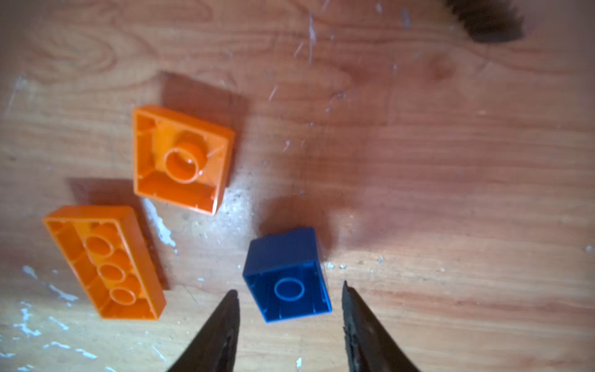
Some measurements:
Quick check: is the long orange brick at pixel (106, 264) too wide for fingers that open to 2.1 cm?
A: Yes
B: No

A

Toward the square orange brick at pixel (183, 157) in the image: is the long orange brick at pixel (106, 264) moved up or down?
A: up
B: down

A

